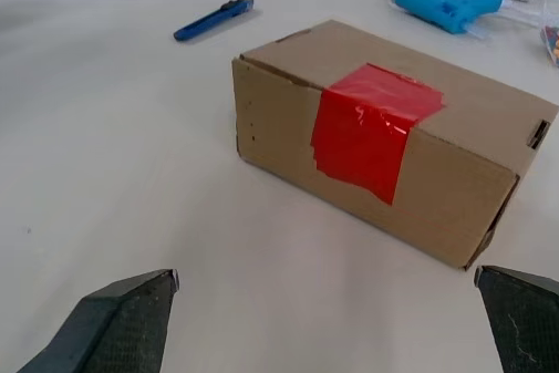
Lengthwise, the box comes in at around 149 mm.
From where the picture was taken, the box is about 206 mm away.
